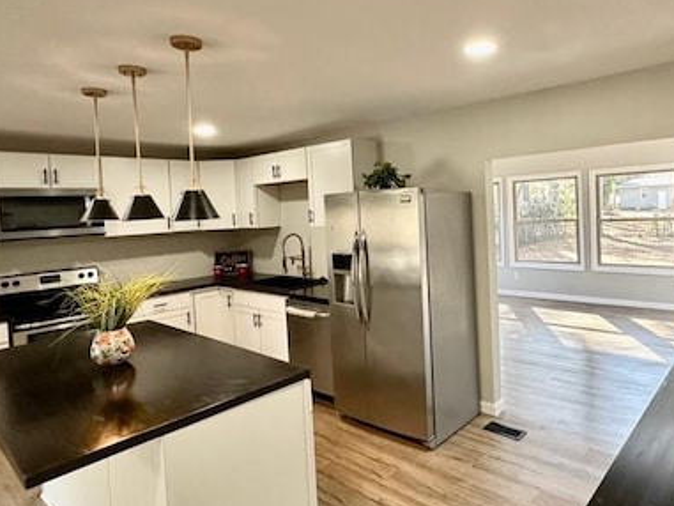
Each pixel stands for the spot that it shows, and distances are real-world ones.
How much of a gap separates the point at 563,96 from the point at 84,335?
3453 millimetres

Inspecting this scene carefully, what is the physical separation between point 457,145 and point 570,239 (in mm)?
4801

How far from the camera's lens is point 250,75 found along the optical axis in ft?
7.96

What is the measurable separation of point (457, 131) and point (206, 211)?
2.01m

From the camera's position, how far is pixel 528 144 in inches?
113

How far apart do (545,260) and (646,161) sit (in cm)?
228

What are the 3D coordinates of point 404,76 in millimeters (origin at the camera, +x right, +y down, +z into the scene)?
(400, -1015, 2449)

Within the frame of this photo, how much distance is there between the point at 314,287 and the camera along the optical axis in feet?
14.3

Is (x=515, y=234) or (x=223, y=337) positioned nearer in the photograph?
(x=223, y=337)

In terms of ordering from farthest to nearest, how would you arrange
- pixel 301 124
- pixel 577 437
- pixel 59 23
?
pixel 301 124, pixel 577 437, pixel 59 23

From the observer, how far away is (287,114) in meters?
3.42

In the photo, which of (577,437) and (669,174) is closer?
(577,437)

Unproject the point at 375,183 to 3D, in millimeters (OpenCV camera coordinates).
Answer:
(314, -525, 3251)

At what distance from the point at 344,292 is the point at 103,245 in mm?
2720

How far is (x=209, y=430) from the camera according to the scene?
1.82 m

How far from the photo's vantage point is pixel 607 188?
6345 millimetres

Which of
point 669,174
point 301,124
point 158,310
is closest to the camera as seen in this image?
point 301,124

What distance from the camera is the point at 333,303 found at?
353 cm

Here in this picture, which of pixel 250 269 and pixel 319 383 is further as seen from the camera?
pixel 250 269

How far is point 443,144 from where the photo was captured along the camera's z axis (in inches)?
132

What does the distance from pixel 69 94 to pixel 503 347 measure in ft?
14.7

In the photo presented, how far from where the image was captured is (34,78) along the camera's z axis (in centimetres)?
250

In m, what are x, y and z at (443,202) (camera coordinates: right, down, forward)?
(0.76, -0.36, 2.99)
